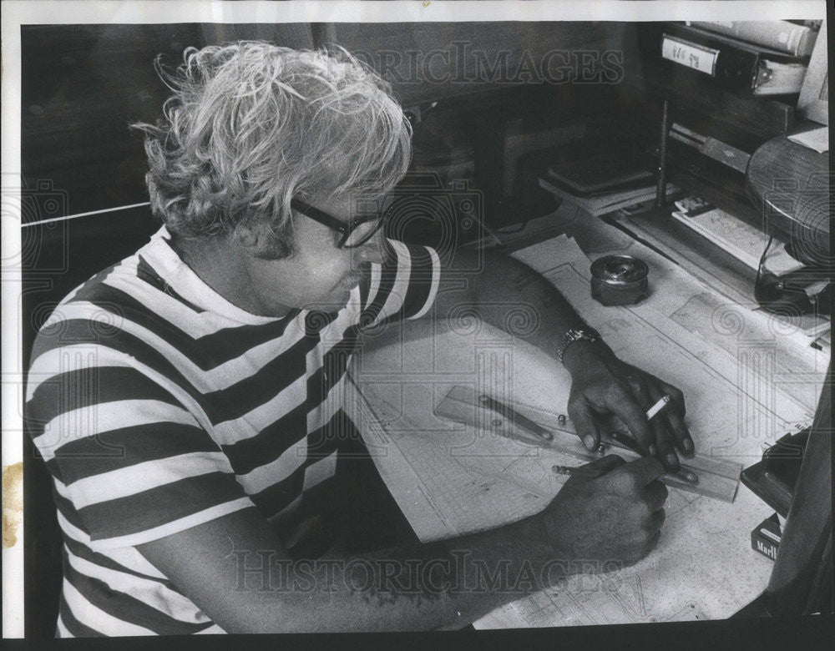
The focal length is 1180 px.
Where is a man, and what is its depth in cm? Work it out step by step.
Pixel: (262, 377)
Edges: (142, 127), (437, 628)
Span in the image = √((437 − 142)² + (628 − 127)²) = 581 px
Physical span ≈ 73.5 cm
Distance = focal length × physical span / span in the image = 1180 × 73.5 / 581 = 149.3 cm
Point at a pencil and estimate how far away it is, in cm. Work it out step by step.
Pixel: (575, 471)
Edges: (551, 468), (599, 473)
Span in the image = √((599 − 551)² + (473 − 468)²) = 48 px
Physical span ≈ 6.1 cm
Distance = focal length × physical span / span in the image = 1180 × 6.1 / 48 = 150.0 cm
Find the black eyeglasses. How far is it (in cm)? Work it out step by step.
Pixel: (346, 229)
Edges: (290, 204), (373, 235)
Span in the image = √((373 − 290)² + (235 − 204)²) = 89 px
Physical span ≈ 11.5 cm
Distance = focal length × physical span / span in the image = 1180 × 11.5 / 89 = 152.5 cm
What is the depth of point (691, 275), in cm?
157.6
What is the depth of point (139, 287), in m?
1.477
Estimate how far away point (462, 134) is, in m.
1.568
